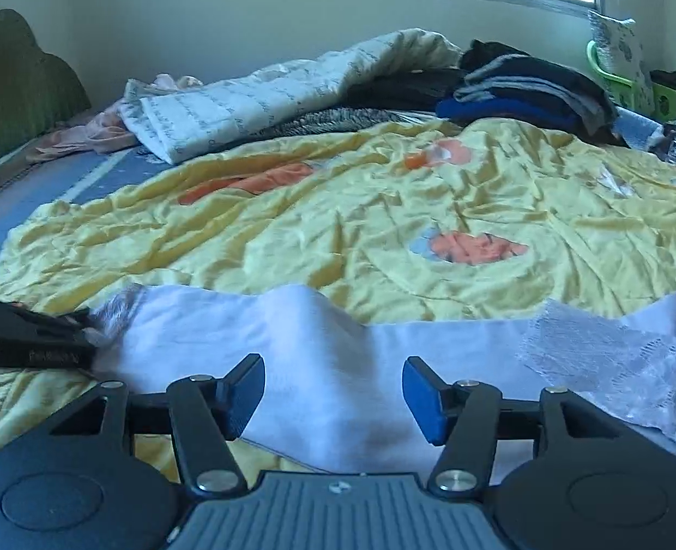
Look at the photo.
Prompt: Okay, the spot at [265, 4] versus the white garment located at [343, 354]: which one's closer to the camera?
a. the white garment located at [343, 354]
b. the spot at [265, 4]
Response: a.

Prompt: Could you estimate how far the spot at [394, 256] is from the camera?
a. 30 centimeters
b. 60 centimeters
Response: a.

Prompt: Could you estimate how much farther the spot at [356, 10] is from the camera than the spot at [595, 100]?
a. 107 centimeters
b. 154 centimeters
c. 316 centimeters
d. 220 centimeters
Response: a.

